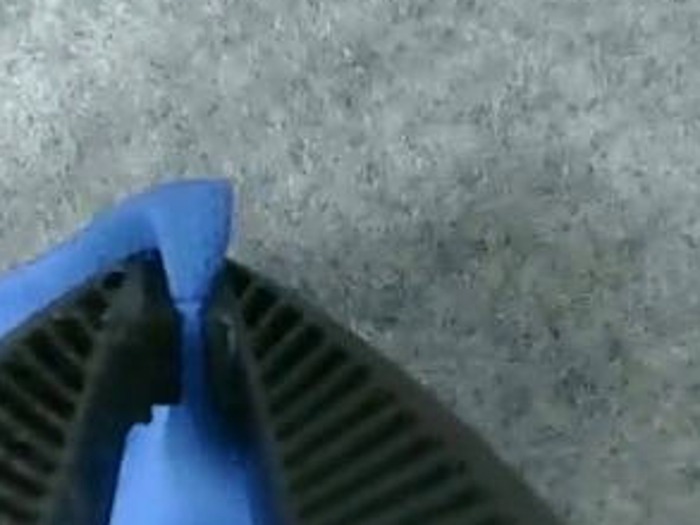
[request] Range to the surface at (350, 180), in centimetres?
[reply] Approximately 18.7 centimetres.
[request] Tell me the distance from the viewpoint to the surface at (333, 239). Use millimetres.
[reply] Approximately 188 millimetres.
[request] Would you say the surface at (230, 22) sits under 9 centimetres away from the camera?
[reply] No.
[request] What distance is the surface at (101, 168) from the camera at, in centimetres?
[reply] Approximately 18.9 centimetres.
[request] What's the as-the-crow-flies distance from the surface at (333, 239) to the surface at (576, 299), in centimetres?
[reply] Approximately 4.2 centimetres.
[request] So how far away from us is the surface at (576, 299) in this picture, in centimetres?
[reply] Approximately 18.8 centimetres.
